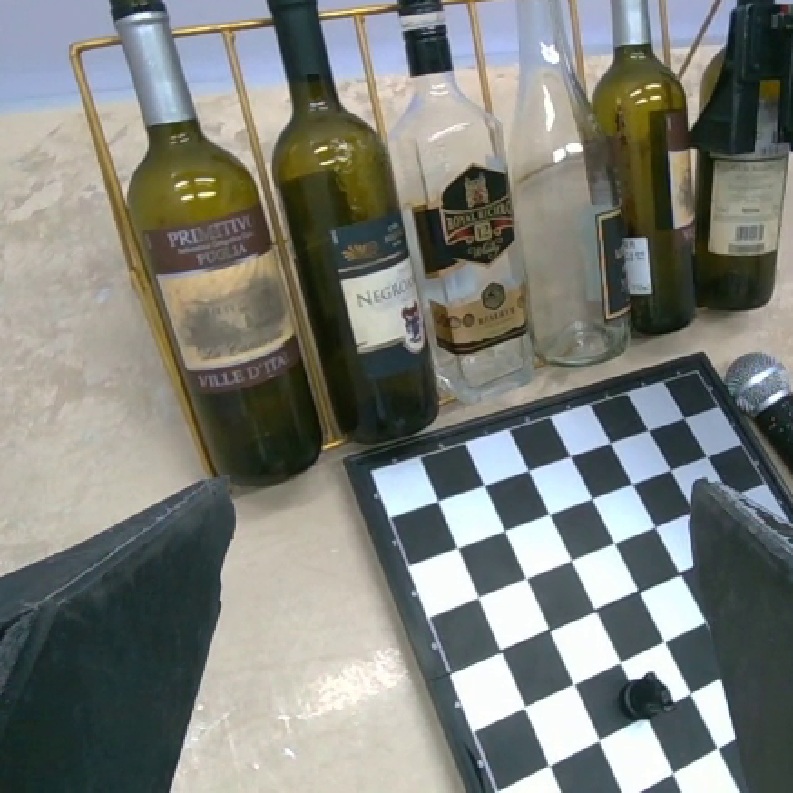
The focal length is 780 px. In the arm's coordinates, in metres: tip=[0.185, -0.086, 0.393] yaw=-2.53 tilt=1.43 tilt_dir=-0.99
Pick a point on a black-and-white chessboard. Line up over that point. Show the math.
Black-and-white chessboard: at (525, 507)
Where the gripper would land: (342, 752)
Offset right in the image ≈ 0.107 m
Offset up in the image ≈ 0.157 m
Image right, in the arm's axes = (cos(yaw), sin(yaw)) = (cos(-2.53), sin(-2.53)) = (-0.819, -0.574)
Image up, in the arm's axes = (-sin(yaw), cos(yaw)) = (0.574, -0.819)
Move = offset right · image right + offset up · image up = 0.107 · (-0.819, -0.574) + 0.157 · (0.574, -0.819) = (0.002, -0.190) m
New position = tip + move = (0.185, -0.086) + (0.002, -0.190) = (0.187, -0.276) m
Distance to move = √(0.002² + (-0.190)²) = 0.190 m
Lined up to begin with (within 0.02 m)? 0.190 ≥ 0.02, so no
